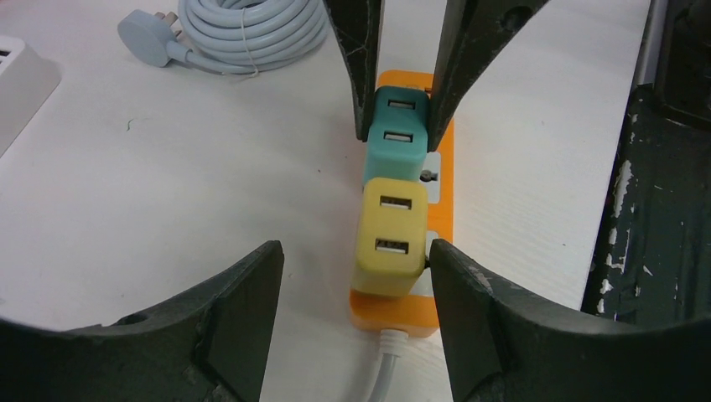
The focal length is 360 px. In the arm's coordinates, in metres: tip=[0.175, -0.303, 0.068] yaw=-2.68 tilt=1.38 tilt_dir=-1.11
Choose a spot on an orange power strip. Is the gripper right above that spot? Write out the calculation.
Orange power strip: pixel (406, 313)
Going straight down, the gripper lands at: (356, 247)
Offset right in the picture ≈ 0.022 m
Offset up in the picture ≈ -0.021 m
Picture right, in the arm's axes = (cos(yaw), sin(yaw)) = (cos(-2.68), sin(-2.68)) = (-0.895, -0.445)
Picture up, in the arm's axes = (-sin(yaw), cos(yaw)) = (0.445, -0.895)
Move = offset right × picture right + offset up × picture up = 0.022 × (-0.895, -0.445) + (-0.021) × (0.445, -0.895) = (-0.029, 0.009) m
Goal = tip + move = (0.175, -0.303) + (-0.029, 0.009) = (0.146, -0.294) m
Distance to move = √((-0.029)² + 0.009²) = 0.030 m
Lined up (within 0.02 m)? 0.030 ≥ 0.02, so no
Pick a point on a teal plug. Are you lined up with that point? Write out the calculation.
Teal plug: pixel (398, 127)
Going straight down, the gripper lands at: (356, 247)
Offset right in the picture ≈ 0.019 m
Offset up in the picture ≈ 0.047 m
Picture right, in the arm's axes = (cos(yaw), sin(yaw)) = (cos(-2.68), sin(-2.68)) = (-0.895, -0.445)
Picture up, in the arm's axes = (-sin(yaw), cos(yaw)) = (0.445, -0.895)
Move = offset right × picture right + offset up × picture up = 0.019 × (-0.895, -0.445) + 0.047 × (0.445, -0.895) = (0.004, -0.051) m
Goal = tip + move = (0.175, -0.303) + (0.004, -0.051) = (0.179, -0.354) m
Distance to move = √(0.004² + (-0.051)²) = 0.051 m
Lined up (within 0.02 m)? 0.051 ≥ 0.02, so no
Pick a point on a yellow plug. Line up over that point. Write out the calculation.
Yellow plug: pixel (393, 213)
Going straight down, the gripper lands at: (356, 247)
Offset right in the picture ≈ 0.015 m
Offset up in the picture ≈ 0.007 m
Picture right, in the arm's axes = (cos(yaw), sin(yaw)) = (cos(-2.68), sin(-2.68)) = (-0.895, -0.445)
Picture up, in the arm's axes = (-sin(yaw), cos(yaw)) = (0.445, -0.895)
Move = offset right × picture right + offset up × picture up = 0.015 × (-0.895, -0.445) + 0.007 × (0.445, -0.895) = (-0.010, -0.013) m
Goal = tip + move = (0.175, -0.303) + (-0.010, -0.013) = (0.165, -0.316) m
Distance to move = √((-0.010)² + (-0.013)²) = 0.016 m
Lined up already (within 0.02 m)? 0.016 < 0.02, so yes
